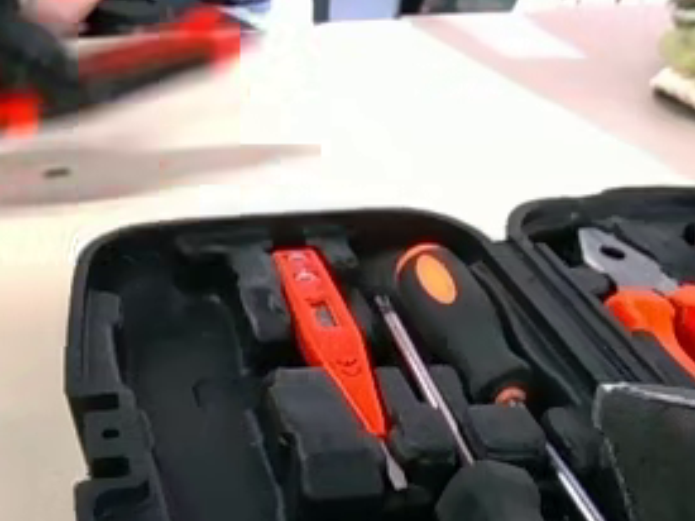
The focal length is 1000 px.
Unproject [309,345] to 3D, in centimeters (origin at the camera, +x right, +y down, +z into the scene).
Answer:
(-1.1, 2.5, 29.9)

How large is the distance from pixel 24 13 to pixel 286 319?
18.8cm

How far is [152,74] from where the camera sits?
1.524ft

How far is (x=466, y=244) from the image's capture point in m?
0.361

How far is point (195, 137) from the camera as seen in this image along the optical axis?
502 mm

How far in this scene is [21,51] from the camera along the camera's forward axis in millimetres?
404

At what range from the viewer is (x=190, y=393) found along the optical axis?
288 millimetres

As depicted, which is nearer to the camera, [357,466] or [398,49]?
[357,466]

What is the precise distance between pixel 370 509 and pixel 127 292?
0.132 meters

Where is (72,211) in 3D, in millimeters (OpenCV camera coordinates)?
(-116, -21, 416)

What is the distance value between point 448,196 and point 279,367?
0.199m

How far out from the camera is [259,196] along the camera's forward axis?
441mm

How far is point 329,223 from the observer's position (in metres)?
0.361

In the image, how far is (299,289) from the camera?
12.81 inches

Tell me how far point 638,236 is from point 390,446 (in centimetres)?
15.7

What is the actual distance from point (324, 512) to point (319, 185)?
0.776 ft

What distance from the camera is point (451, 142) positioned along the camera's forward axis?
1.722ft

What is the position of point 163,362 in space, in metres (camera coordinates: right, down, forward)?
(-0.056, 0.031, 0.301)

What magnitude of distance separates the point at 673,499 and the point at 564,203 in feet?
0.980
